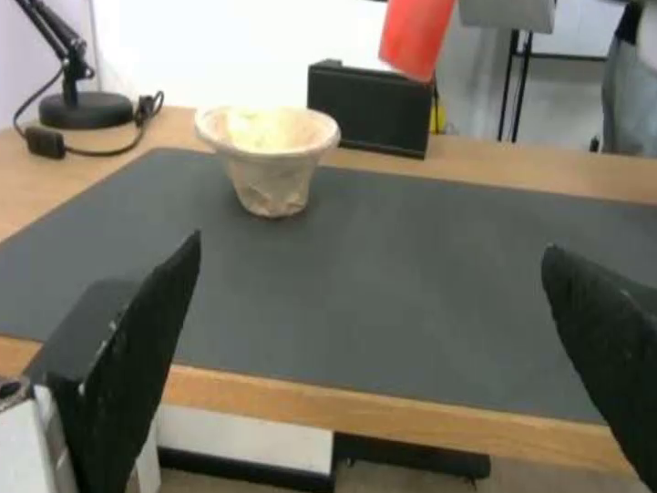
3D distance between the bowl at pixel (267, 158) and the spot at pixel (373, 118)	13.3 inches
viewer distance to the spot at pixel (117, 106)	29.5 inches
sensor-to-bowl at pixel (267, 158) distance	15.9 inches
